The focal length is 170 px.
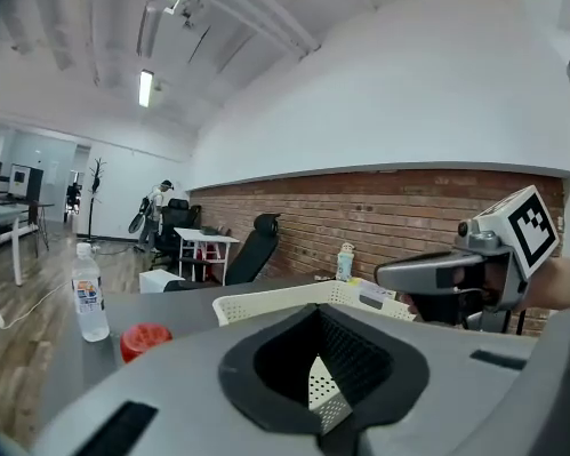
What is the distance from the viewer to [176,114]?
352.2 cm

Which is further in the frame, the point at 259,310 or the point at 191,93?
the point at 191,93

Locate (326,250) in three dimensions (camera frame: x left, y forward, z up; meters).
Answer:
(-0.280, 1.161, -0.160)

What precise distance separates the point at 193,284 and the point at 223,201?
1.81 metres

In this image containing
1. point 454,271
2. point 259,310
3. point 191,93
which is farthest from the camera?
point 191,93

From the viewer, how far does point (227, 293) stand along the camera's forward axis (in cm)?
64.3

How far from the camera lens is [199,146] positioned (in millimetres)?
3732

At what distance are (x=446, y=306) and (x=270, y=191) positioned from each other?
1648mm

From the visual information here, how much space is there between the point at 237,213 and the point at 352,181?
1.52 metres

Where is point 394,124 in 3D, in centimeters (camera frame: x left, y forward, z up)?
(-58.2, 73.1, 57.3)

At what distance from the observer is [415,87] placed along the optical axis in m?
0.63

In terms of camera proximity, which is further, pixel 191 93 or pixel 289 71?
pixel 191 93

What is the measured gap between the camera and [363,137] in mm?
869

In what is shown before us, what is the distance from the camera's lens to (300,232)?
1344 millimetres

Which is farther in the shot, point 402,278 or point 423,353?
point 402,278

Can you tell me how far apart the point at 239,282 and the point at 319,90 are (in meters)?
1.61

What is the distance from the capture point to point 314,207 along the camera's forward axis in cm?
126.2

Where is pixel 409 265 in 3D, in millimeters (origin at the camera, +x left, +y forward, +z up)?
(-118, 138, -38)

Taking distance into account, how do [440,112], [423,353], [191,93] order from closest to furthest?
[423,353], [440,112], [191,93]

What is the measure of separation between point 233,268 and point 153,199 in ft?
11.15

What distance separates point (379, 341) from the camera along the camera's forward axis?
0.06 metres

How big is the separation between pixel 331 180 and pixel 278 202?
1.909 ft

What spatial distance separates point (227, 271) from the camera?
4.773 ft
